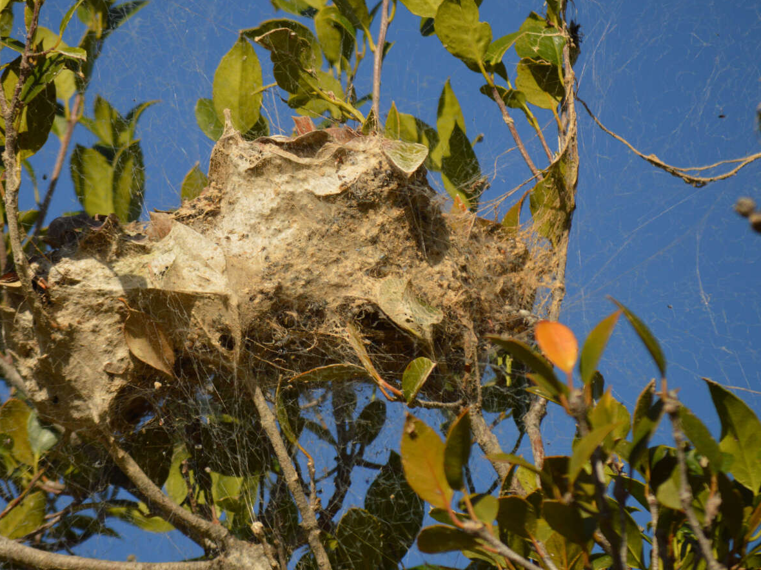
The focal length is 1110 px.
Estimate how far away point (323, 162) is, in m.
0.578
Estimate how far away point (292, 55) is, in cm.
58.6
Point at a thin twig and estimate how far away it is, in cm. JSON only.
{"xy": [684, 171], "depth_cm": 49.6}
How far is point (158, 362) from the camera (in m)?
0.523
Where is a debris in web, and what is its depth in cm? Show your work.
Location: (271, 283)
Endpoints: (7, 329), (539, 243)
Apparent span = √((539 - 7)² + (329 - 243)²) = 539 px
Physical span ≈ 26.9 cm
Distance = focal length · physical span / apparent span = 1110 · 26.9 / 539 = 55.4 cm
